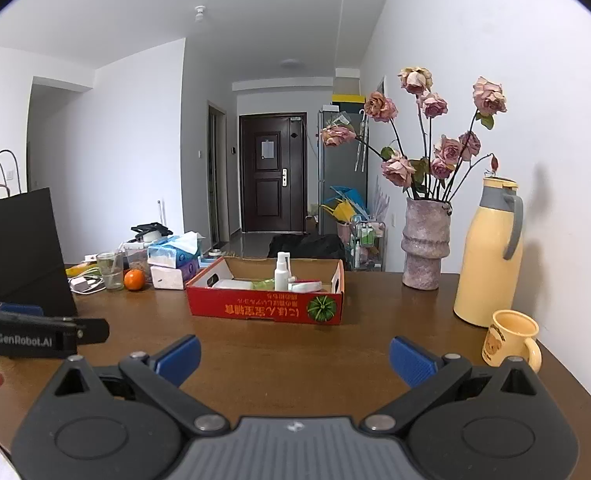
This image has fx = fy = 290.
larger camera distance the surface at x=411, y=207 or the surface at x=184, y=100 = the surface at x=184, y=100
more remote of the surface at x=417, y=276 and the surface at x=354, y=181 = the surface at x=354, y=181
closer: the surface at x=285, y=34 or the surface at x=286, y=274 = the surface at x=286, y=274
